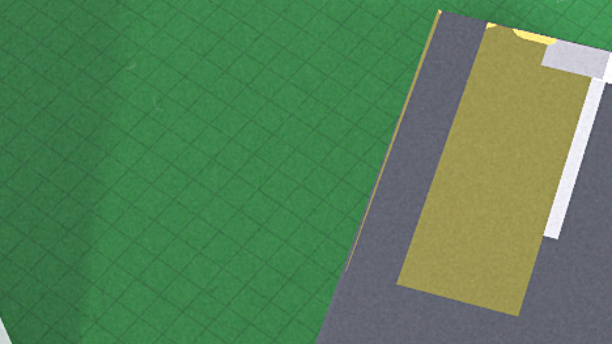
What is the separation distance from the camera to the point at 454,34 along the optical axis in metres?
0.31

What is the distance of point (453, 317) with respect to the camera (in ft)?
0.92

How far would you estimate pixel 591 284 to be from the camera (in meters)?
0.28

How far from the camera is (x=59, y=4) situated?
0.59 metres

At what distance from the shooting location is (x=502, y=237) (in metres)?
0.29

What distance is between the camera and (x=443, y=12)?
30.9 centimetres

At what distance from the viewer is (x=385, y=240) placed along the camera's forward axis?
0.29m

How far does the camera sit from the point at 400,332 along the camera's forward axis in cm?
27.9
